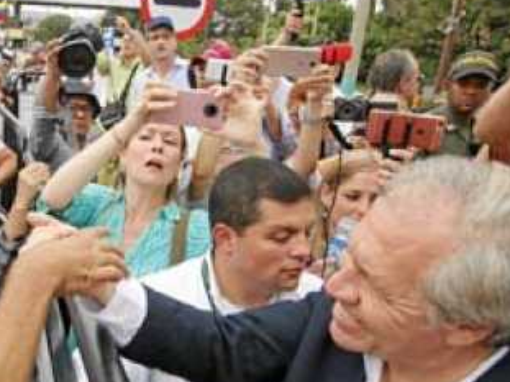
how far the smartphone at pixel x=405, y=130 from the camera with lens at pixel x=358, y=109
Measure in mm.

roughly 758 mm

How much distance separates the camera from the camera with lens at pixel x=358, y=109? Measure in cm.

roughly 199.3 cm

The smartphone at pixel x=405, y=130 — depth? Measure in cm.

roughly 126.2 cm

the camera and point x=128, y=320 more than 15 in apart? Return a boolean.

true

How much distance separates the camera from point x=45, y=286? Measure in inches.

roughly 29.8 in

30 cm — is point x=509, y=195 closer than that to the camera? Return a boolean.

false

